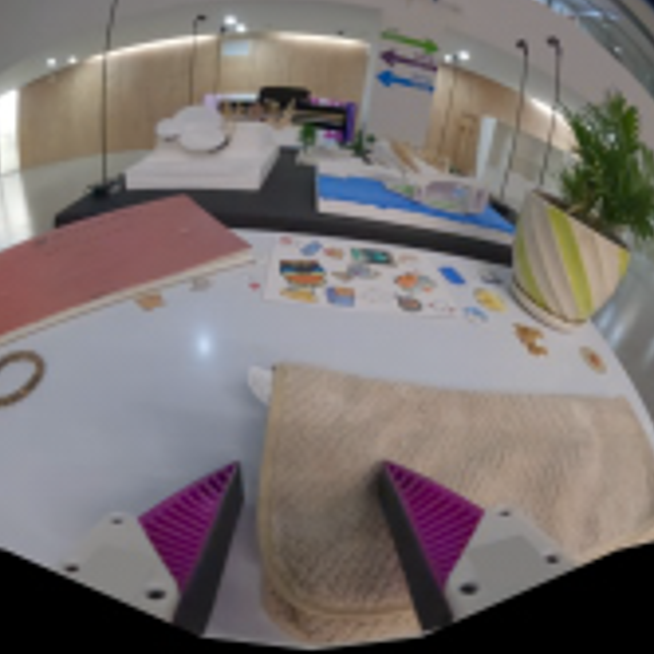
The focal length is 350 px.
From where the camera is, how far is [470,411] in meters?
0.249

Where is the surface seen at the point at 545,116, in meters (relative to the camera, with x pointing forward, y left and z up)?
(4.134, -3.835, 3.674)

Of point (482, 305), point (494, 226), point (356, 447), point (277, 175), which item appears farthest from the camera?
point (277, 175)

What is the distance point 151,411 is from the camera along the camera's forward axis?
0.720 ft

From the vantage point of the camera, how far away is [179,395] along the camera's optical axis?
9.26 inches

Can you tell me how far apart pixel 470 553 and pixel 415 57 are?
12.039 feet

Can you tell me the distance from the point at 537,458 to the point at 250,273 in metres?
0.341

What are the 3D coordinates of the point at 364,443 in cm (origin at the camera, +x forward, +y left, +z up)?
(21.0, -2.4, -7.3)

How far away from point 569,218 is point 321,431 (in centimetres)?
35.5

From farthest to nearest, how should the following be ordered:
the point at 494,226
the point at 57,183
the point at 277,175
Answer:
the point at 57,183
the point at 277,175
the point at 494,226

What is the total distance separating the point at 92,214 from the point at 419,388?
69.0cm

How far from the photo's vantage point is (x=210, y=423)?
22.2 centimetres

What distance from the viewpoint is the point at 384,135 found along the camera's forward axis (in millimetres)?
3038

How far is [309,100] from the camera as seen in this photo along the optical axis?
306.6 centimetres

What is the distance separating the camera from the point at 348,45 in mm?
3847

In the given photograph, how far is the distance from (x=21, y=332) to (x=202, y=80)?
5664 millimetres

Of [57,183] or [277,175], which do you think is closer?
[277,175]

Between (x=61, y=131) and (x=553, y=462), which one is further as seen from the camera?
(x=61, y=131)

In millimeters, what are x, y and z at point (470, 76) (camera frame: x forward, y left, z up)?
(3984, -2329, 3980)

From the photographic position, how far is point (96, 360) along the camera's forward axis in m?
0.244

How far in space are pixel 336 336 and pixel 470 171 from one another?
5951 mm

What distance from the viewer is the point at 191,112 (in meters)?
0.716
